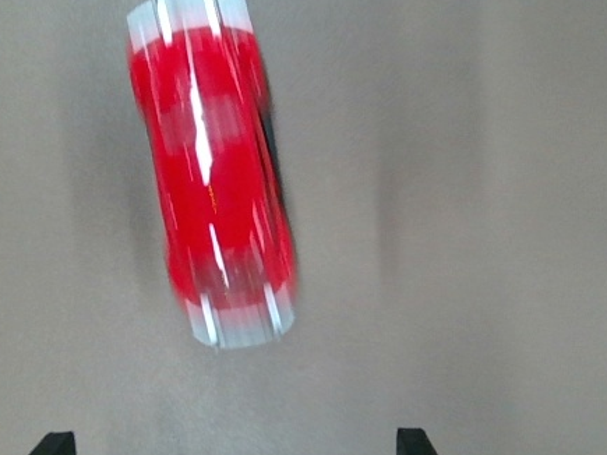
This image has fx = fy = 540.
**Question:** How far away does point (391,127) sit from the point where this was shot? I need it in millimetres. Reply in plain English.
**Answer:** Maybe 206 mm.

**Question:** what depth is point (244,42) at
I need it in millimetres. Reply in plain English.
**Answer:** Roughly 187 mm.

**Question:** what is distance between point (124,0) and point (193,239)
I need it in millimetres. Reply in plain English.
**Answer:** I get 92 mm.

